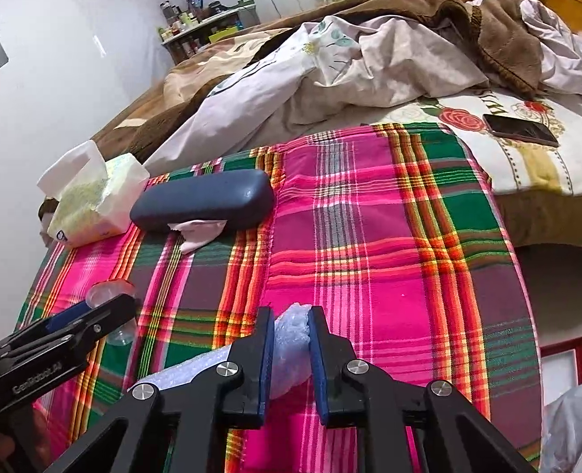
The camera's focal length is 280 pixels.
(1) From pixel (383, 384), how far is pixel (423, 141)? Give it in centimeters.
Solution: 21.0
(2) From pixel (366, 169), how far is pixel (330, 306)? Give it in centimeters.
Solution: 11.7
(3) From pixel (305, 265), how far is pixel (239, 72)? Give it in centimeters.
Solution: 42.1
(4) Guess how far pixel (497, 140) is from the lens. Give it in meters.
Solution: 0.342
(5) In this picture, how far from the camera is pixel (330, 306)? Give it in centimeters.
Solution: 15.0
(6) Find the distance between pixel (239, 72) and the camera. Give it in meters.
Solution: 0.431
